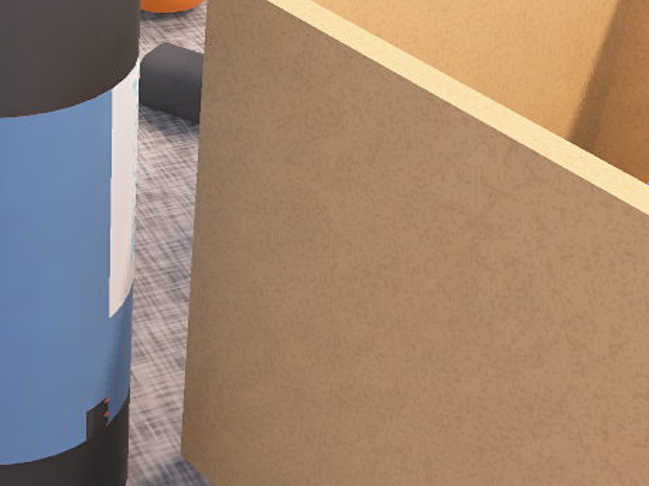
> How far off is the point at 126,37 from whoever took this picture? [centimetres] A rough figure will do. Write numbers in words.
thirty-two centimetres
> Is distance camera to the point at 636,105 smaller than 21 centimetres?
no
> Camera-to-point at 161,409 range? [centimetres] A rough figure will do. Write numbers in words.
forty-five centimetres
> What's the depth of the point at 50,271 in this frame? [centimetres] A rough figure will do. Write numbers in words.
thirty-three centimetres
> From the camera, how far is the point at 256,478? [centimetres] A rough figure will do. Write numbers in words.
forty centimetres
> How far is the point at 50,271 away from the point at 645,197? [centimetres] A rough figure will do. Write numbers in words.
fifteen centimetres
